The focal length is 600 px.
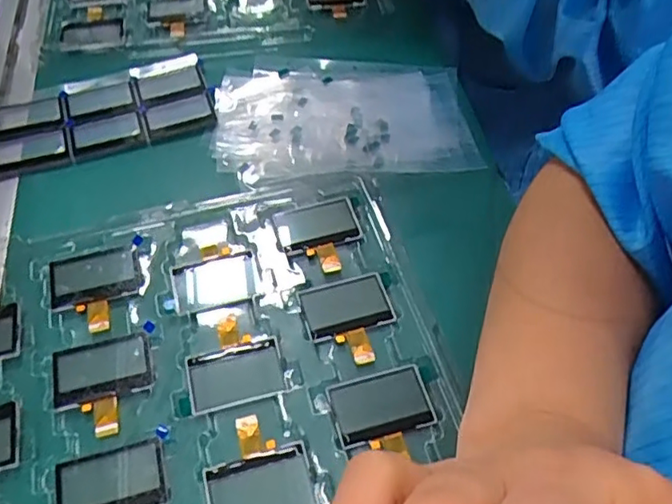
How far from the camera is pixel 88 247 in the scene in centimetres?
33.6

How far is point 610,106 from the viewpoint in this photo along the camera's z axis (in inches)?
11.46

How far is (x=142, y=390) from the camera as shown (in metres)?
0.289

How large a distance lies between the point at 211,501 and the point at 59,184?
21.9cm

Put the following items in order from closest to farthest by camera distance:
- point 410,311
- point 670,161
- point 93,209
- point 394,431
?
point 670,161, point 394,431, point 410,311, point 93,209

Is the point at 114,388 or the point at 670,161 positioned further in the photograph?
the point at 114,388

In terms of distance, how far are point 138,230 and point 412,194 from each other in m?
0.162

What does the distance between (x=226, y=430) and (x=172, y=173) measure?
0.170m

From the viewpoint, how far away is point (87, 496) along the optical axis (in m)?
0.261

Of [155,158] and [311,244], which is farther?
[155,158]

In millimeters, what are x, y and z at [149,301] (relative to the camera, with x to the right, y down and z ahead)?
(-99, 26, 315)

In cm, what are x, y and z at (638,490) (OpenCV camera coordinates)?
(6.6, 5.2, 13.2)

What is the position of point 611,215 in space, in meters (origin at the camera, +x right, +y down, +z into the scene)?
(0.123, -0.016, 0.267)

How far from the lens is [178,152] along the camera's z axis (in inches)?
15.19

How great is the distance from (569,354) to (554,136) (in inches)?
5.45

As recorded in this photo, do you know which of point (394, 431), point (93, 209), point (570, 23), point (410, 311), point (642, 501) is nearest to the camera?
point (642, 501)

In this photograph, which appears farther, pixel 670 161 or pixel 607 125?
pixel 607 125

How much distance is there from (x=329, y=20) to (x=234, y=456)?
328 mm

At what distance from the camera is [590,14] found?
393mm

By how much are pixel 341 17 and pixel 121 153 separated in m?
0.200

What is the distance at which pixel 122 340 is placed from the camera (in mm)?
304

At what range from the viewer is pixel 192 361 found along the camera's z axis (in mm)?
296

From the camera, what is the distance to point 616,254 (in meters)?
0.261
